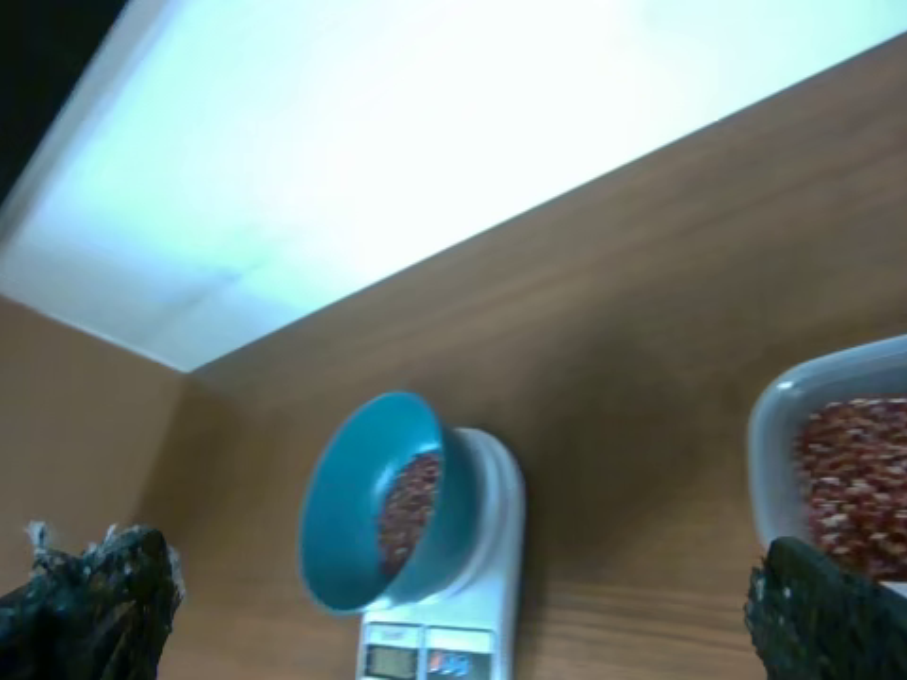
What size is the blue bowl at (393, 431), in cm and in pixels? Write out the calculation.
True size ≈ 16.5 cm
Edge pixels: (389, 393), (389, 605)
Apparent size = 605 - 393 = 212 px
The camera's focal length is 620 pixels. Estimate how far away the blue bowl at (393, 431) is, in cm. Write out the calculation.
Depth = focal length · true size / apparent size = 620 · 16.5 / 212 = 48.3 cm
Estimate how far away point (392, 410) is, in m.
0.511
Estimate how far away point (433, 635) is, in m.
0.461
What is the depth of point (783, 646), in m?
0.089
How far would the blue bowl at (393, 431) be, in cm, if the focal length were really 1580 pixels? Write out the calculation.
Depth = focal length · true size / apparent size = 1580 · 16.5 / 212 = 123.0 cm
